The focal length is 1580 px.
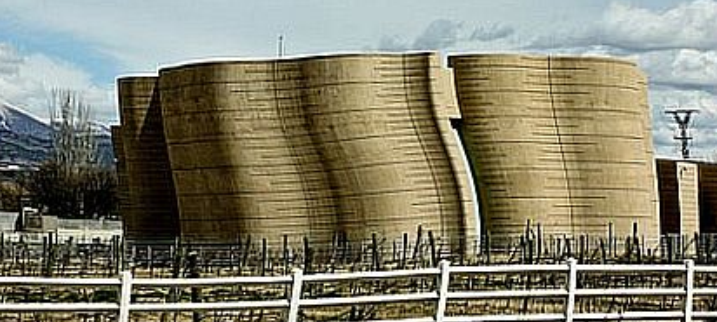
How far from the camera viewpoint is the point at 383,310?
29718 millimetres

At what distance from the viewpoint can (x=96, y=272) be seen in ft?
175

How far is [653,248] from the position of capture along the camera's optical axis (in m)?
65.2

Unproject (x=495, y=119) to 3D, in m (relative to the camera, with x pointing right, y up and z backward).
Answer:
(5.57, 1.70, -64.35)

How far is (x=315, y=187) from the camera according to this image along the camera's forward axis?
61886mm

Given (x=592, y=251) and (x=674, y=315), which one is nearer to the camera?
(x=674, y=315)

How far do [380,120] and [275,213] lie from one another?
5487mm

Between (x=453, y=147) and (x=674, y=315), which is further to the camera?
(x=453, y=147)

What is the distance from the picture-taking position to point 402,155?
202 feet

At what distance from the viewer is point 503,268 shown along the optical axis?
66.5 feet

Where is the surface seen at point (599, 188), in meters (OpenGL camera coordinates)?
(9.91, -1.14, -64.86)

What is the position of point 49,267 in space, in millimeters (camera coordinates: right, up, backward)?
(-9554, -3283, -48858)

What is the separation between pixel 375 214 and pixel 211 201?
23.2 feet

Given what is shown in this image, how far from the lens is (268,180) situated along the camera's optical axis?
62234 millimetres

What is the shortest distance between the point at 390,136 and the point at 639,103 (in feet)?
40.2

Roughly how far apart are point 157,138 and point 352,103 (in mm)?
15562

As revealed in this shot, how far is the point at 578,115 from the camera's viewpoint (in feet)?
213

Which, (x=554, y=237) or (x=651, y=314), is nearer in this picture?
(x=651, y=314)

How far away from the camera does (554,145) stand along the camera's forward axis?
64.9 meters

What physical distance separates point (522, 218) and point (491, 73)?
6055 mm

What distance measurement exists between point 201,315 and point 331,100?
117 feet
